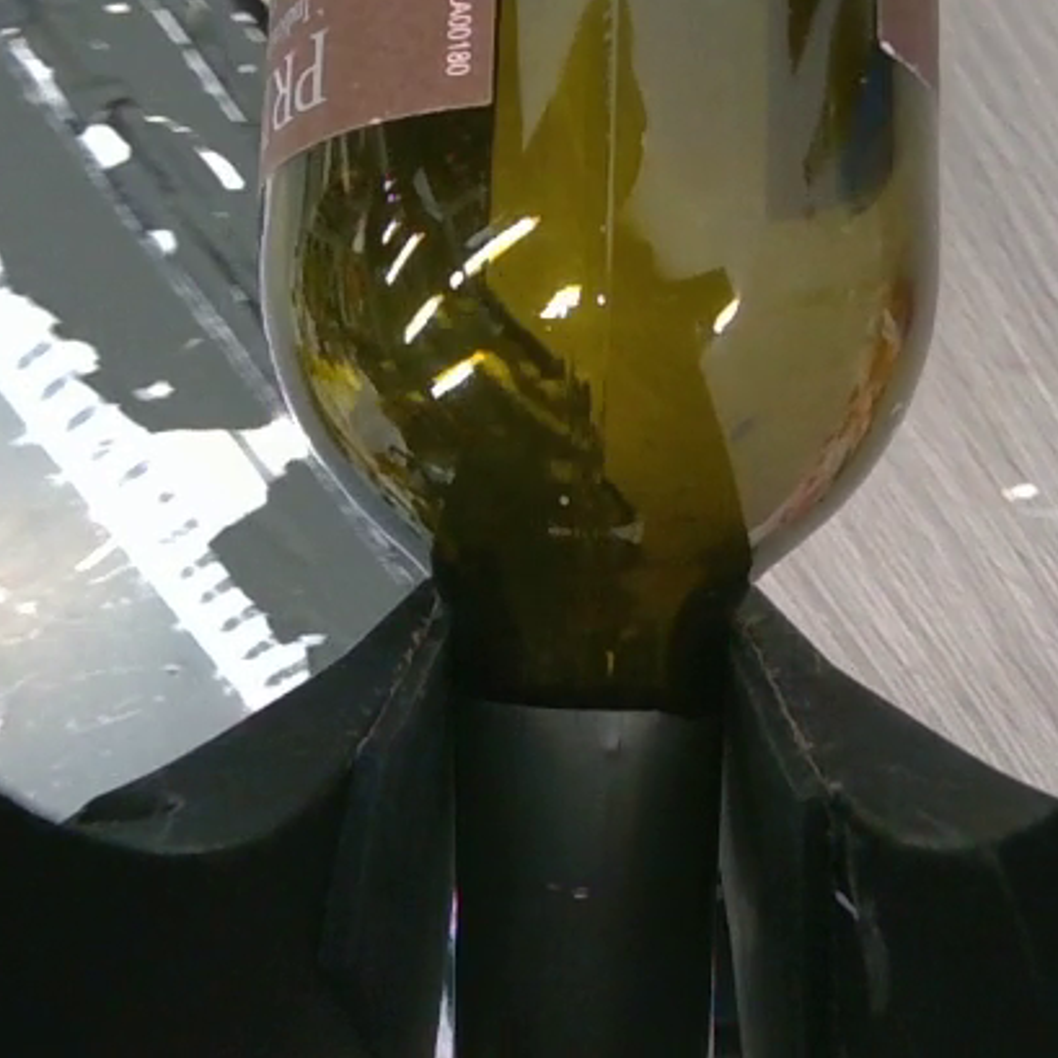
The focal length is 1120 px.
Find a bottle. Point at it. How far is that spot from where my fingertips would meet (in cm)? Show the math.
Where the fingertips would meet: at (587, 592), depth ≈ 14.9 cm
Bottle: at (596, 159), depth ≈ 9.5 cm
Forward = object depth - fingertip depth = 9.5 - 14.9 = -5.4 cm
Right of the fingertips ≈ 0.2 cm
Down from the fingertips ≈ -4.3 cm
Total distance = sqrt(forward^2 + right^2 + down^2) = sqrt((-5.4)^2 + 0.2^2 + (-4.3)^2) = 6.9 cm
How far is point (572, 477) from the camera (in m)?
0.10
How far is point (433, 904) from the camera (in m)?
0.11
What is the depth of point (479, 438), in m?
0.10
